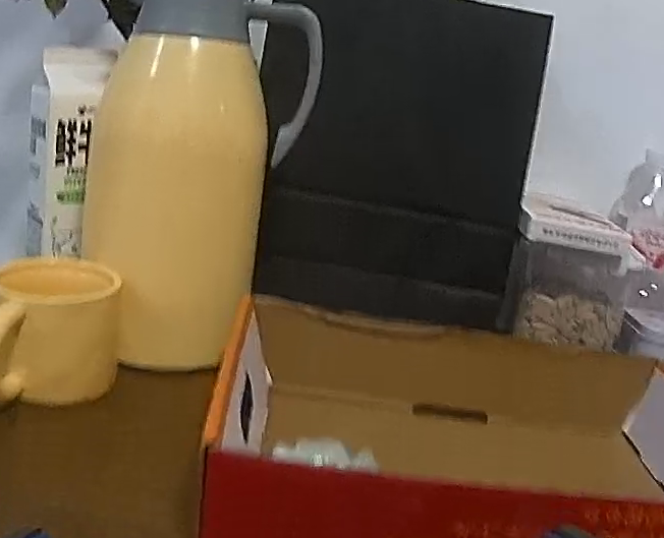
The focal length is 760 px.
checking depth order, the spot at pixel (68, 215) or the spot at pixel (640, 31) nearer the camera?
the spot at pixel (68, 215)

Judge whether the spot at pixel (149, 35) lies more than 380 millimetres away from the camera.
yep

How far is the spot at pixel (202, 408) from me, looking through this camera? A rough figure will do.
~519 millimetres

